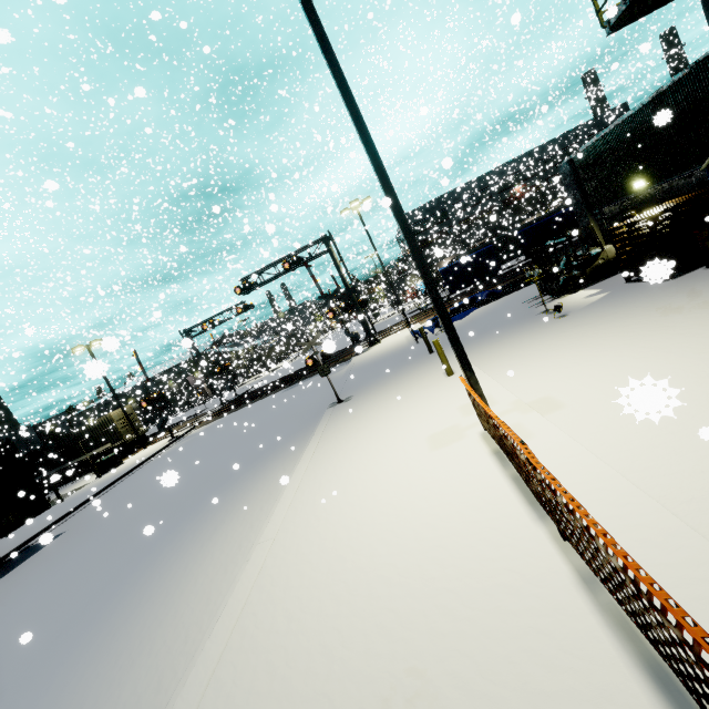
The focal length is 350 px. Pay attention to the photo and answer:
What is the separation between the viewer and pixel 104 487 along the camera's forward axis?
20516 mm

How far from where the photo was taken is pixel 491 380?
8.66 meters

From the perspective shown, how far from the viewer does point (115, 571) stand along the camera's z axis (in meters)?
8.70

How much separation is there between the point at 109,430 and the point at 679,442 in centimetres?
3749

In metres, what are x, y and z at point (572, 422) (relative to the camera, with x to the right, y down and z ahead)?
(3.49, 1.09, 5.69)

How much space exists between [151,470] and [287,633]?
65.7ft

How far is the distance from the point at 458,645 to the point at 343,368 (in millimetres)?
21444

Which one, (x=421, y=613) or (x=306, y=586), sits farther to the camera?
(x=306, y=586)

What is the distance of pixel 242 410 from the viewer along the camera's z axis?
27797 mm

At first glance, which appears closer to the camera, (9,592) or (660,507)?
(660,507)

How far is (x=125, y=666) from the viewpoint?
5.16 meters

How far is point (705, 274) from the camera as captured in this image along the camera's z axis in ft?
31.0

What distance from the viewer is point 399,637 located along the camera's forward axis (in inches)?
132

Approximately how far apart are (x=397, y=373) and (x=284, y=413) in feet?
23.8

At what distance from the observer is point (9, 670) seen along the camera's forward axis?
651 cm

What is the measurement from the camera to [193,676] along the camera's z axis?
13.0ft

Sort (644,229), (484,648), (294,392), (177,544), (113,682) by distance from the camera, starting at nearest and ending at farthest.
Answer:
(484,648) < (113,682) < (177,544) < (644,229) < (294,392)

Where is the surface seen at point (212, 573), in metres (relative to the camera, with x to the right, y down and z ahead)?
(-2.63, 4.04, 6.54)

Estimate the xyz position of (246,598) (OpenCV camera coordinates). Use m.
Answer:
(-1.49, 3.38, 4.90)

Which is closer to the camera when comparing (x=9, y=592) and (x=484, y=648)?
(x=484, y=648)

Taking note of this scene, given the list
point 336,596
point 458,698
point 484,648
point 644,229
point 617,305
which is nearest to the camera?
point 458,698

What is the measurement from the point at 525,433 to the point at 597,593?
2.95 meters

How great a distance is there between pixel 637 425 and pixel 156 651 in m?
7.55
